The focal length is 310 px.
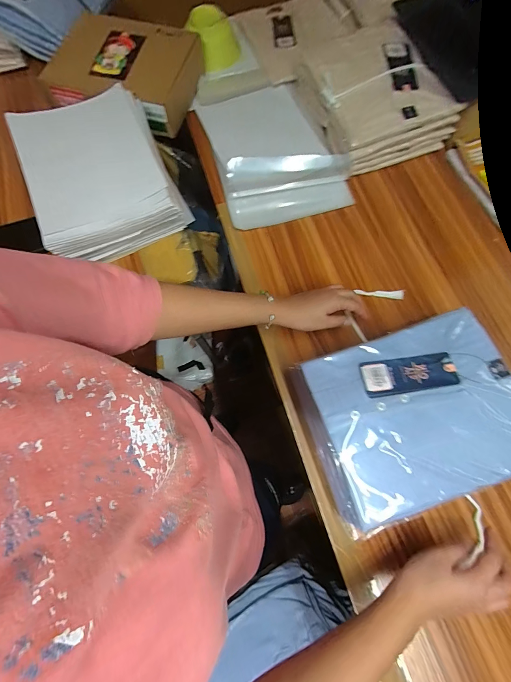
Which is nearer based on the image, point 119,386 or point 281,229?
point 119,386

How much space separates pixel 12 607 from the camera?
0.13 meters

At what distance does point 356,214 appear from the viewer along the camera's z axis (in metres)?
0.57

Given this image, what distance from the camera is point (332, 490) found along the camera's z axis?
42.2cm

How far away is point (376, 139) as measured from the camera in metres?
0.54

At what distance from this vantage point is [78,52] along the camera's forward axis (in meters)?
0.66

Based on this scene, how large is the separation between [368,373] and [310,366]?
3.01 inches

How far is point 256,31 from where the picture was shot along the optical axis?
723 mm

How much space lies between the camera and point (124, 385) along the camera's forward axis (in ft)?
0.72

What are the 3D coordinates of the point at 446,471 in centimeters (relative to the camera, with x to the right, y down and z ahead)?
(22.8, 15.5, 36.6)

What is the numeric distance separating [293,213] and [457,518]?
58.9 cm

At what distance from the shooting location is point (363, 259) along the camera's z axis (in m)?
0.59

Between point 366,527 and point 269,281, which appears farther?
point 269,281

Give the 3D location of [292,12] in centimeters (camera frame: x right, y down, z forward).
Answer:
(8.8, -77.9, 72.7)

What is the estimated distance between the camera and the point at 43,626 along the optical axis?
0.449ft

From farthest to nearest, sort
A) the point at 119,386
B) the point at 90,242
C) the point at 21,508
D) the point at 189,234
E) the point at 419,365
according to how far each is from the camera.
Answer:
the point at 189,234 → the point at 90,242 → the point at 419,365 → the point at 119,386 → the point at 21,508

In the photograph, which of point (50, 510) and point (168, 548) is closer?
point (50, 510)

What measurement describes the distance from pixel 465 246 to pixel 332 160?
31.4 centimetres

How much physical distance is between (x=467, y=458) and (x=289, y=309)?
0.941 ft

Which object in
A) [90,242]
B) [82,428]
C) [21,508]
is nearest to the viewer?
[21,508]

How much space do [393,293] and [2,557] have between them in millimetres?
554

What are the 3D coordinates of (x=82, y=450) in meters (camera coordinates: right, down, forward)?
(-0.103, 0.065, 0.182)

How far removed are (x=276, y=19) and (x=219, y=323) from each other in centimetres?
81.9
